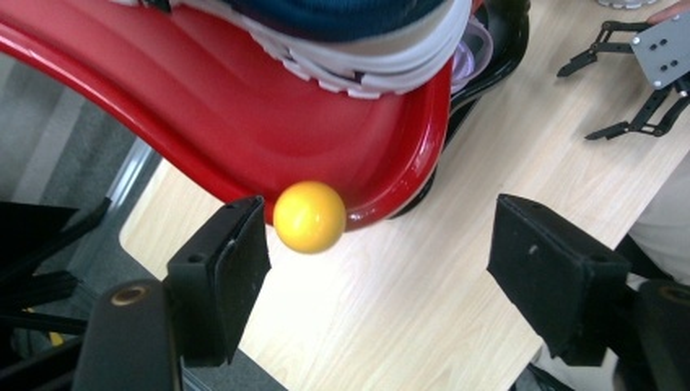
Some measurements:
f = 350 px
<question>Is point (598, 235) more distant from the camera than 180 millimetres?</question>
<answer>yep</answer>
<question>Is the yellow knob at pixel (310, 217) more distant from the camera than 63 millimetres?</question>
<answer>yep</answer>
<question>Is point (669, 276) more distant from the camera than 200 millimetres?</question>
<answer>yep</answer>
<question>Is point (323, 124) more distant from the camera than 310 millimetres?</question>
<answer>nope</answer>
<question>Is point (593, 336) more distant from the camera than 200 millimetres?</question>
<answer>nope</answer>
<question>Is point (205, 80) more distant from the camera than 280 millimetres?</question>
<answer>nope</answer>
